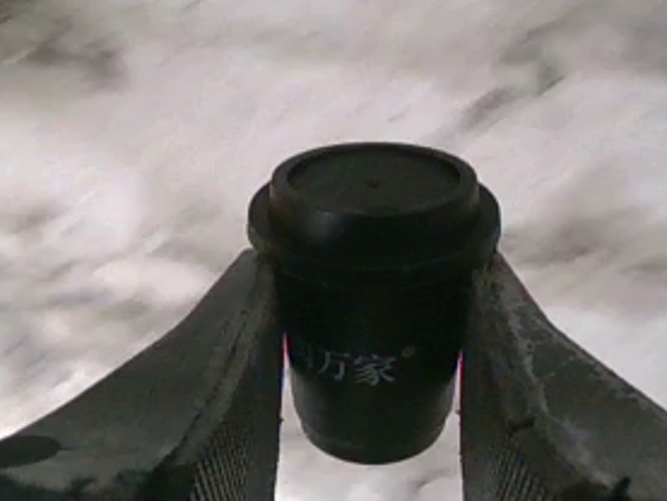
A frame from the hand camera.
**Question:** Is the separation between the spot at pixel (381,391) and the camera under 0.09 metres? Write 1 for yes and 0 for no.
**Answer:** 0

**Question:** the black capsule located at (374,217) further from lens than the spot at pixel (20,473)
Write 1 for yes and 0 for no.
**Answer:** 1

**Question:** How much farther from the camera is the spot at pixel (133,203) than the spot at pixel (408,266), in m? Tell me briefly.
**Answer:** Estimated 0.146 metres.

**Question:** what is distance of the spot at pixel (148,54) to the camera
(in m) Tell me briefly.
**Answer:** 0.264 metres, roughly.

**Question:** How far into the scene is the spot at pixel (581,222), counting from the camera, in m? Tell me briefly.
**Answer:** The camera is 0.241 metres from the spot at pixel (581,222).

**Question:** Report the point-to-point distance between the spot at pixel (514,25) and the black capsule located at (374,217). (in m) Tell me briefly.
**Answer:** Estimated: 0.134 metres.

